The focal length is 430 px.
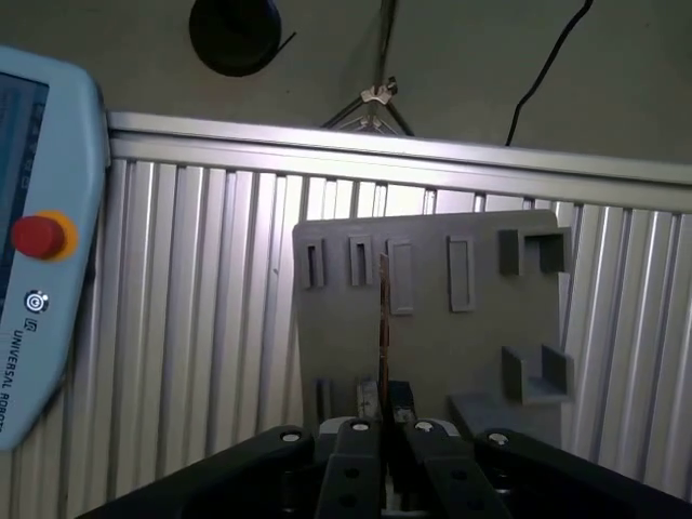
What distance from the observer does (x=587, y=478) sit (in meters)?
0.09

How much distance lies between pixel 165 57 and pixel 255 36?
254 millimetres

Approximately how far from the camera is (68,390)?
347mm

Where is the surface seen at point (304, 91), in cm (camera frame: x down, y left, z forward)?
(-45.2, 11.1, 111.6)

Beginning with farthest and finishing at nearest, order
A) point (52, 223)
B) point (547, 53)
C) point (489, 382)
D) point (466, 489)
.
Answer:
point (547, 53), point (489, 382), point (52, 223), point (466, 489)

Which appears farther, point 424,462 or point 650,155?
point 650,155

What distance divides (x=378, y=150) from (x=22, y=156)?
0.853 ft

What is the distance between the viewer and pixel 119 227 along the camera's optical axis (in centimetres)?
33.6

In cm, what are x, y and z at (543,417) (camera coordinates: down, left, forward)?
(12.4, -15.8, 34.1)

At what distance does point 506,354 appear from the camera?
1.083ft

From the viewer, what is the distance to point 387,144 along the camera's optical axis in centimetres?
33.4

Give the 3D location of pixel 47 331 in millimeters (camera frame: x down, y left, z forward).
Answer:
(49, 220, 310)

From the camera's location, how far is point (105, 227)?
13.26 inches

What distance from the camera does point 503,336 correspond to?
336 mm

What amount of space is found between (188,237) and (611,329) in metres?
0.35

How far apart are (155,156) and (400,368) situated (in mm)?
254

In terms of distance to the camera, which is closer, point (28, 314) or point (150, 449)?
point (28, 314)

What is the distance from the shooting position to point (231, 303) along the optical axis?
342 mm

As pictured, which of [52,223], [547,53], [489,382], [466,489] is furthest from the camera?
[547,53]

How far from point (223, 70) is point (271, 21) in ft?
0.58

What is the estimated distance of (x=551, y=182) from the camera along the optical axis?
13.32 inches

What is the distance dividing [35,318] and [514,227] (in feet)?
1.20

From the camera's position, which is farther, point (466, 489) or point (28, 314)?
point (28, 314)
